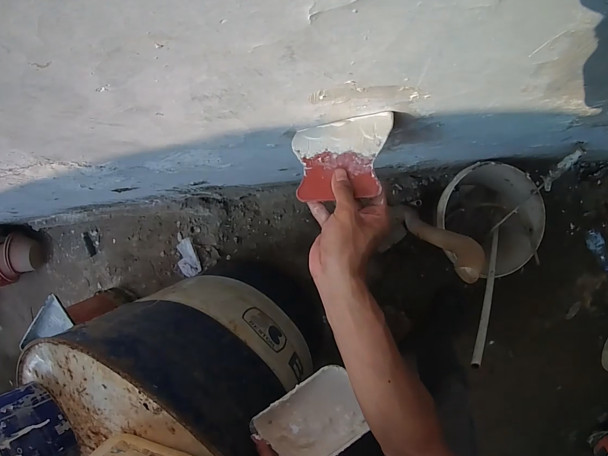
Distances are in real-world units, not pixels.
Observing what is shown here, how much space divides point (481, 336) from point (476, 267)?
28.8 centimetres

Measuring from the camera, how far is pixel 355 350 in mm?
321

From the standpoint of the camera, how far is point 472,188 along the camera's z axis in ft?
3.574

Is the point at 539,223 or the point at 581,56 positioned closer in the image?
the point at 581,56

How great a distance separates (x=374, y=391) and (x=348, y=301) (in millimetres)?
109

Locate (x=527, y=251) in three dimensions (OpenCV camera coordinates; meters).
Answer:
(0.635, 0.076, 0.789)

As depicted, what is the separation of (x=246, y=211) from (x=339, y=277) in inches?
38.64

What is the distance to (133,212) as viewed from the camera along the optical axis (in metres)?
1.253

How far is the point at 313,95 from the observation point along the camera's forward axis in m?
0.297

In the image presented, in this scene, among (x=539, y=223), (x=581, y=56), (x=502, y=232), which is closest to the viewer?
(x=581, y=56)

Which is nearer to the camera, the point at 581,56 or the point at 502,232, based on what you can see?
the point at 581,56

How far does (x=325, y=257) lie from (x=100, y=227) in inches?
57.74

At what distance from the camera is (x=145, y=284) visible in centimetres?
136.5

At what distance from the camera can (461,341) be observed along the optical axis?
106.7 cm

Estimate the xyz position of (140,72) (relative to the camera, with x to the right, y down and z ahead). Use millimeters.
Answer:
(-119, -107, 196)

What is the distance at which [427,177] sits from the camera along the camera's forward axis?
3.755 feet

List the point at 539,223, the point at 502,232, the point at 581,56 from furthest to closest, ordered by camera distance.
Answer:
the point at 502,232 > the point at 539,223 > the point at 581,56

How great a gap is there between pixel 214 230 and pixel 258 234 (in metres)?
0.180

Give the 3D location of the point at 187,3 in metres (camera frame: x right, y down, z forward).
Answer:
(-0.060, -0.109, 0.128)

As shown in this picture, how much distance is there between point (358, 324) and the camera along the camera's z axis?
313mm

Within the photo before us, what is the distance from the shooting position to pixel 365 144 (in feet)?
1.175

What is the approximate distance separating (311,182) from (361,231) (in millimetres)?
87
